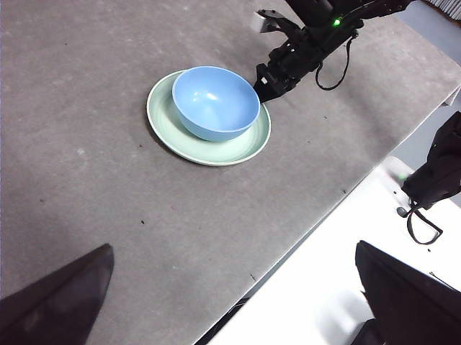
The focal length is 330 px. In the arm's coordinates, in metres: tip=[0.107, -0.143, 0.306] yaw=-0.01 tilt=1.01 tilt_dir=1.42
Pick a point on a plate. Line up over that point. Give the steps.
Plate: at (216, 154)
Spot straight below the gripper: below the image
Error right in the image ≈ 0.029 m
Error up in the image ≈ 0.271 m
Image right, in the arm's axes = (cos(yaw), sin(yaw)) = (cos(-0.01), sin(-0.01)) = (1.000, -0.010)
Image up, in the arm's axes = (-sin(yaw), cos(yaw)) = (0.010, 1.000)
Move = error right × image right + error up × image up = 0.029 × (1.000, -0.010) + 0.271 × (0.010, 1.000) = (0.032, 0.271) m
Target = tip + move = (0.107, -0.143) + (0.032, 0.271) = (0.139, 0.128) m
Distance to move = √(0.032² + 0.271²) = 0.273 m
Lined up before the move (within 0.02 m)? 0.273 ≥ 0.02, so no
